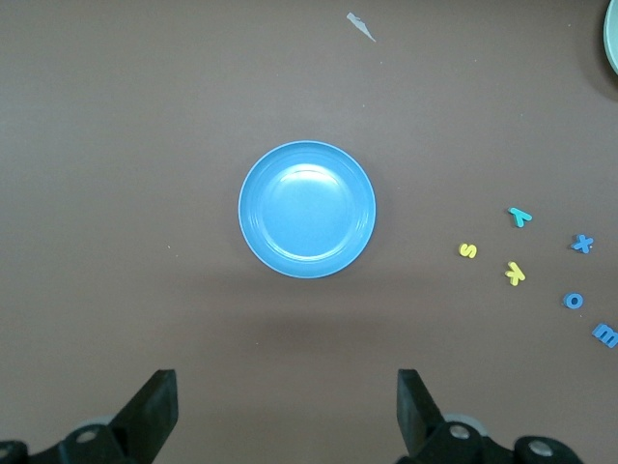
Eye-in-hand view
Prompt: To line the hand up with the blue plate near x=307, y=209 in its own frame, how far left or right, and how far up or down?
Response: 3 millimeters right and 67 millimeters up

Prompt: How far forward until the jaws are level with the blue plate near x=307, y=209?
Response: 398 millimeters

